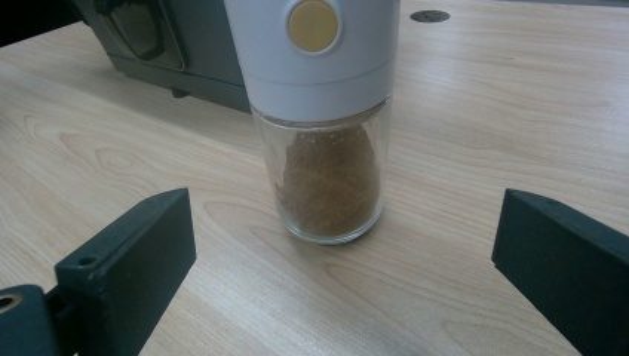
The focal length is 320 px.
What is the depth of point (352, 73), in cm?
9.7
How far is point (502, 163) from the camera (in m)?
0.195
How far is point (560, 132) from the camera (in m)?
0.211
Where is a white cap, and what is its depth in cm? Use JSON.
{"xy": [318, 45], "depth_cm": 8.9}
